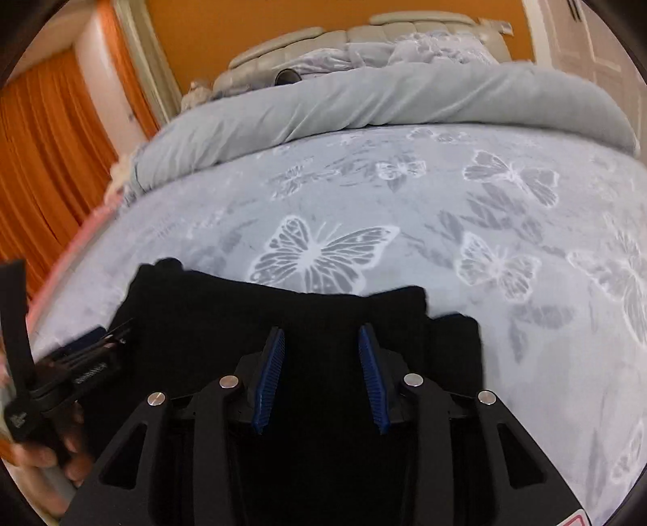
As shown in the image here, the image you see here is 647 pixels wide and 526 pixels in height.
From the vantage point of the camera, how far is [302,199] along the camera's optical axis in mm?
300

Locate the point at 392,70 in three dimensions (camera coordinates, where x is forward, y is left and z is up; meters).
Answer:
(0.414, -0.151, 0.455)

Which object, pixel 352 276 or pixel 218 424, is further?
pixel 352 276

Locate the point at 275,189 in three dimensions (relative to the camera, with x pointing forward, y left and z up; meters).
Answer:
(0.350, 0.072, 0.122)

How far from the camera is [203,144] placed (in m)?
0.617

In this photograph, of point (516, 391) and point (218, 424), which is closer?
point (218, 424)

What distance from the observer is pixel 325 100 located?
1.537 ft

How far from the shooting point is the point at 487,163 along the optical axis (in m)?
0.260

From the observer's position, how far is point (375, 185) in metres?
0.280

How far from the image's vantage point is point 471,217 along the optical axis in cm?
19.8

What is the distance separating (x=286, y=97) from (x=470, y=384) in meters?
0.670

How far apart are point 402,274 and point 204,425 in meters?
0.157

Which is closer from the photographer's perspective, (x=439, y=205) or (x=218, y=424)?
(x=218, y=424)

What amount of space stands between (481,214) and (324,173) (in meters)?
0.224

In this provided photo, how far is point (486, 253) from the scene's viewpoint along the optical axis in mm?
166

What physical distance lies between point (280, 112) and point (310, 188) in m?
0.354

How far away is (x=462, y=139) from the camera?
332 mm

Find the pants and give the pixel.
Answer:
[323,311]
